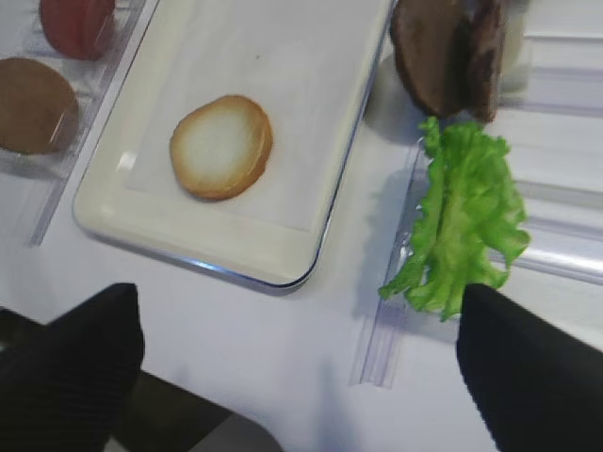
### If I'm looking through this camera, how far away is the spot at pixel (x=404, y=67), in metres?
0.288 metres.

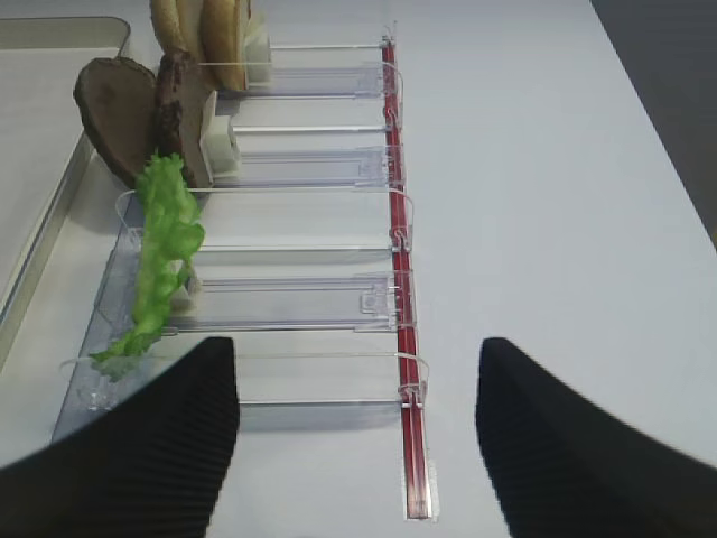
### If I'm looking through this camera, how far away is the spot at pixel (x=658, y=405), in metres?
0.293 metres.

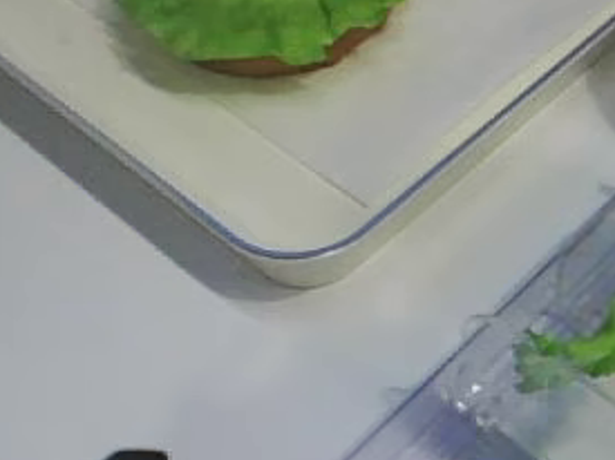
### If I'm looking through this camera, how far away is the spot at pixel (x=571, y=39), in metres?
0.406 metres.

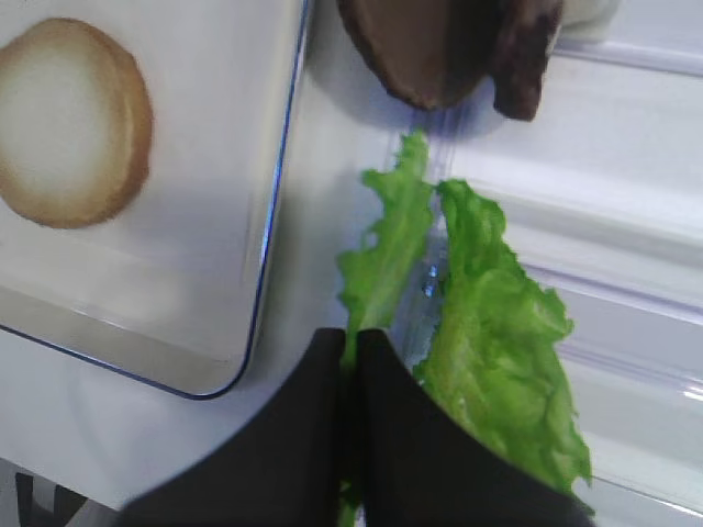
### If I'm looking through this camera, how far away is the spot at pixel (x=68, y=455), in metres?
0.306 metres.

